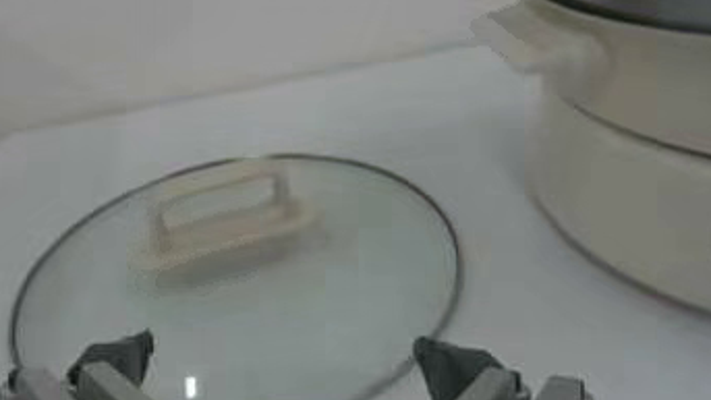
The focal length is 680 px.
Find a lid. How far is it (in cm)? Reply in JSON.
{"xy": [280, 262], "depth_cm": 43.4}
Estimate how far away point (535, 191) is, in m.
0.439
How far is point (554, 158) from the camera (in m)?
0.394
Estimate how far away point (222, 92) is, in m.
0.688
